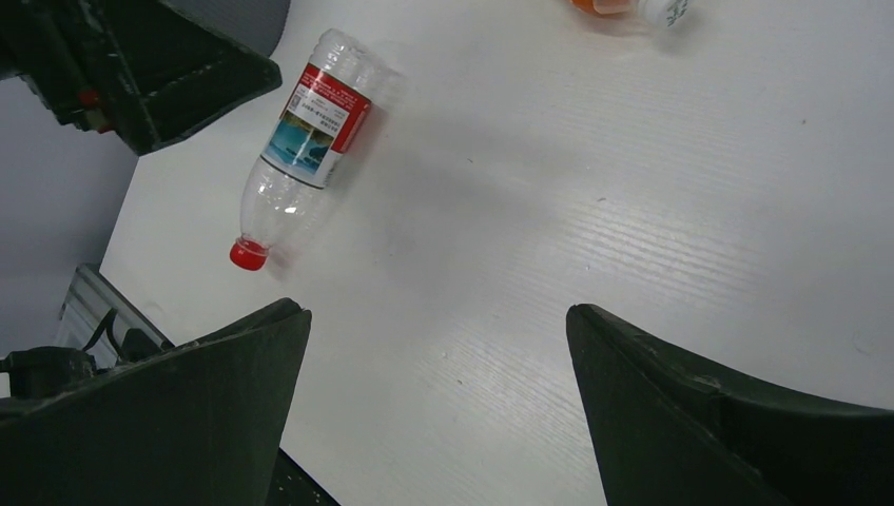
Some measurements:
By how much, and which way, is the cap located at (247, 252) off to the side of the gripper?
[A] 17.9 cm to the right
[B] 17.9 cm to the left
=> B
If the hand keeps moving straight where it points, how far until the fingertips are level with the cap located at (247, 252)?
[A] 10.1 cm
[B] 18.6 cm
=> B
